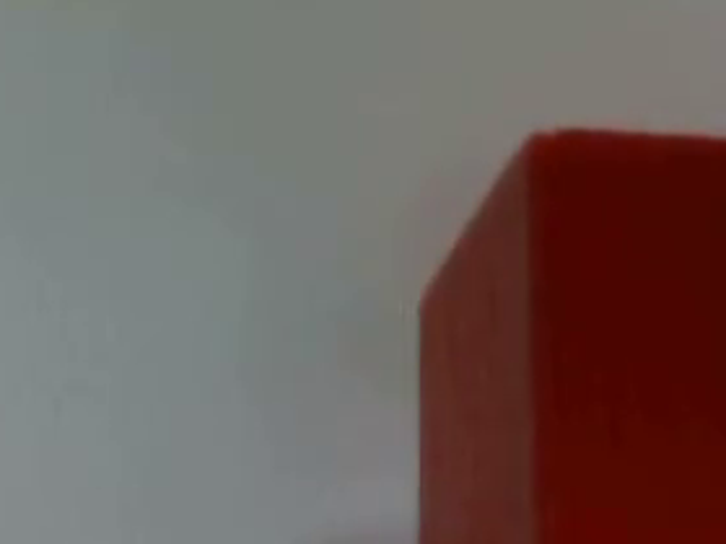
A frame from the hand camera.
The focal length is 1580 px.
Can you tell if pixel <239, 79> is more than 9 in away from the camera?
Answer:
no
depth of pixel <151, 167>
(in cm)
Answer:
around 15.5 cm
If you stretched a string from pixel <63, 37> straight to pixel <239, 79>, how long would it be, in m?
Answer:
around 0.018 m
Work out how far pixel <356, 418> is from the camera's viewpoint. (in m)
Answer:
around 0.151 m
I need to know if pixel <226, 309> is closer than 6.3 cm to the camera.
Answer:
no
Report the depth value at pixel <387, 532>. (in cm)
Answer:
around 14.9 cm
